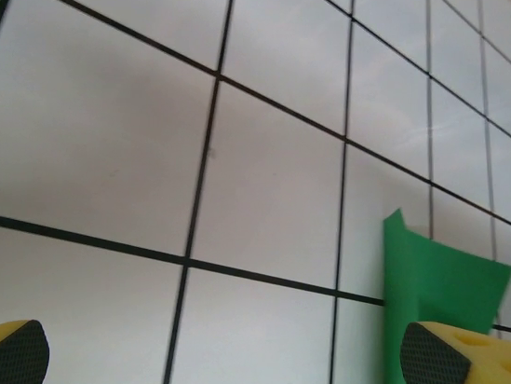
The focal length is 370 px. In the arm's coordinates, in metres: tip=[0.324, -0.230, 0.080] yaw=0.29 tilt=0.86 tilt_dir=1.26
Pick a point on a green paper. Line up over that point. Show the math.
Green paper: pixel (440, 283)
Spot straight below the gripper: (129, 317)
Gap right in the picture ≈ 0.231 m
Gap up in the picture ≈ 0.014 m
Picture right, in the arm's axes = (cos(yaw), sin(yaw)) = (cos(0.29), sin(0.29)) = (0.958, 0.286)
Picture up, in the arm's axes = (-sin(yaw), cos(yaw)) = (-0.286, 0.958)
Move = gap right × picture right + gap up × picture up = 0.231 × (0.958, 0.286) + 0.014 × (-0.286, 0.958) = (0.217, 0.079) m
Goal = tip + move = (0.324, -0.230) + (0.217, 0.079) = (0.541, -0.151) m
Distance to move = √(0.217² + 0.079²) = 0.231 m
Lined up to begin with (within 0.02 m)? 0.231 ≥ 0.02, so no
